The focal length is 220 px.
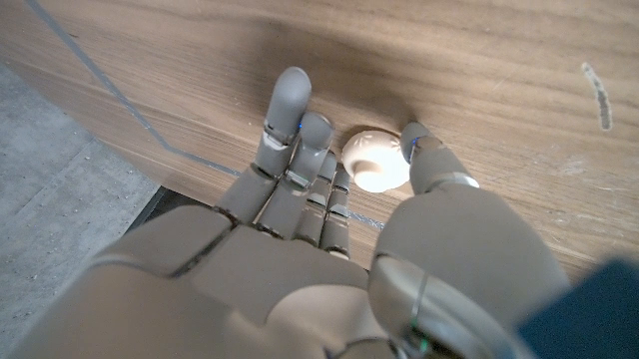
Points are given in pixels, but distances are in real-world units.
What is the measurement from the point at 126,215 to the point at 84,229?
0.080 meters

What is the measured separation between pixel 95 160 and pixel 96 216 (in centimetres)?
11.8

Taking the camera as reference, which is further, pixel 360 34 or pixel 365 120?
pixel 365 120

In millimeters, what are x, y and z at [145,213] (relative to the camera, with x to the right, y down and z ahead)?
(-452, 62, 567)

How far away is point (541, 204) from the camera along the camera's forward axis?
150 mm

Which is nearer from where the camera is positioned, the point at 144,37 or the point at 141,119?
the point at 144,37

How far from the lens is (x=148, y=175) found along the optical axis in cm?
52.2

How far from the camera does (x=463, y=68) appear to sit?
102 mm

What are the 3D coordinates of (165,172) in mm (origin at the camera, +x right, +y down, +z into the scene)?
(-312, -28, 441)

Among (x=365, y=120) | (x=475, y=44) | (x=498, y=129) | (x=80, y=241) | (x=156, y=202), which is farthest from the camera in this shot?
(x=156, y=202)

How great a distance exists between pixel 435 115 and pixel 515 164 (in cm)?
5.7

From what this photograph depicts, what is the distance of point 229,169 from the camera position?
1.009 feet

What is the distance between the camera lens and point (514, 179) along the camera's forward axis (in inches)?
5.58

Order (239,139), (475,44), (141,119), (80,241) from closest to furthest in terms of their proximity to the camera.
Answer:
(475,44) < (239,139) < (141,119) < (80,241)

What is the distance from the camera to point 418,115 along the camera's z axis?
0.130m

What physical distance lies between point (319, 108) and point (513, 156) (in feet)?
0.392

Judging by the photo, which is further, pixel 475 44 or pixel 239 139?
pixel 239 139

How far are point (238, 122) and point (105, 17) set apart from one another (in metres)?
0.108

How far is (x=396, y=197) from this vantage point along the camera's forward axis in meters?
0.210

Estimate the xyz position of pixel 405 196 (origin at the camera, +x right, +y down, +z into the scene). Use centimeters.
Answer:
(7.5, 0.8, 20.3)

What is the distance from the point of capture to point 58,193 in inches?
16.01

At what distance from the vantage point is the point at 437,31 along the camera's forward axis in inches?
3.72

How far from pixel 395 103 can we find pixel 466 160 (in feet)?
0.195
